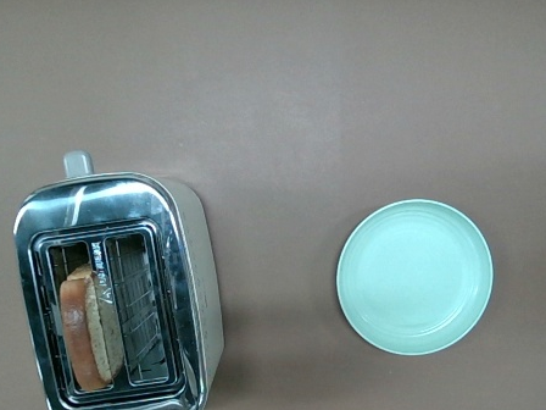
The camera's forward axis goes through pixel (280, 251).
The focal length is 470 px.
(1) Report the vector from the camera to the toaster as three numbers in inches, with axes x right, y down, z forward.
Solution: (-5.1, -0.8, 16.5)
